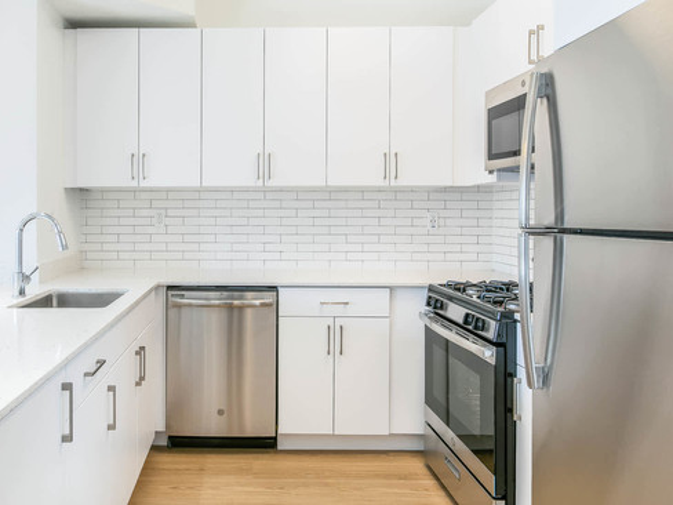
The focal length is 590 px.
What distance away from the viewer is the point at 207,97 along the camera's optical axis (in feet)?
10.4

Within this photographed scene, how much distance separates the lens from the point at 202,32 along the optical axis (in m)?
3.15

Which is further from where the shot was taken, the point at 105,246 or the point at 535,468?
the point at 105,246

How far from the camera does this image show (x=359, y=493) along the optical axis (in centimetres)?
268

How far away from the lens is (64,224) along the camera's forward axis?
3132mm

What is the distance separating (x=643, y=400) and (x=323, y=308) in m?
1.96

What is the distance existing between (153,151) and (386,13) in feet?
5.40

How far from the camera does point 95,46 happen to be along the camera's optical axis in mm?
3097

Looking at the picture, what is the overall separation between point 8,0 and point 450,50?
88.0 inches

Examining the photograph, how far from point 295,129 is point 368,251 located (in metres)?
0.89

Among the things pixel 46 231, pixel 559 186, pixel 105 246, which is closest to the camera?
pixel 559 186

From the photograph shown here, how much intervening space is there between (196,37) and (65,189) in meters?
1.10

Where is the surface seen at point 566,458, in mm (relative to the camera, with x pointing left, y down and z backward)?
(-562, 507, -1488)

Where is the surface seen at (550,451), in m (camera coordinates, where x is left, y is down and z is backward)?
(-0.55, 0.52, -1.57)

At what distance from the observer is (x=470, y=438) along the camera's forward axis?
2.44 m

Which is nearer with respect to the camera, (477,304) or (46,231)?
(477,304)

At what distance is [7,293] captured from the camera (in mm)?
2422

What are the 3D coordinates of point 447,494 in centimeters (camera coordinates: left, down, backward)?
(-50, 110, -271)

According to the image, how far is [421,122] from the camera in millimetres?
3248

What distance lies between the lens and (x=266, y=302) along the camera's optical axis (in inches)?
117

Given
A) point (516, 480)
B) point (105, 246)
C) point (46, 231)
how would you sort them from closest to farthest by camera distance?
point (516, 480) < point (46, 231) < point (105, 246)

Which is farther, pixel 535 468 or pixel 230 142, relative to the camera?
pixel 230 142

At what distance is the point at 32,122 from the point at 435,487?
2.57m
